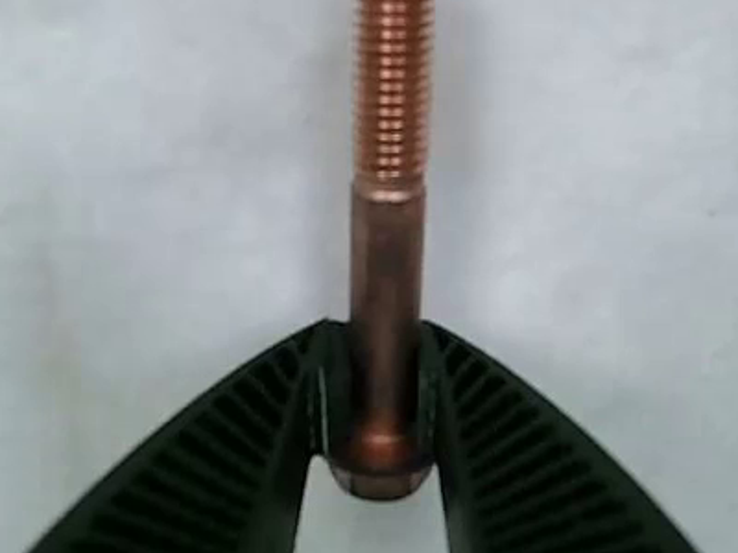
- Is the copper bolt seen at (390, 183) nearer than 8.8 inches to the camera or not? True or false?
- true
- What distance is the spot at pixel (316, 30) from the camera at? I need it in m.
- roughly 0.141 meters
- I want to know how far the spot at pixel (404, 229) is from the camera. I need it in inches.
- roughly 4.7 inches
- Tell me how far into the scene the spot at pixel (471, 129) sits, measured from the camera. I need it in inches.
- roughly 5.8 inches
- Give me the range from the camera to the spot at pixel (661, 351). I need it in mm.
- roughly 164 millimeters
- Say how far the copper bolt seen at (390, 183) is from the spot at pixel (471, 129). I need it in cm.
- roughly 3.7 centimeters
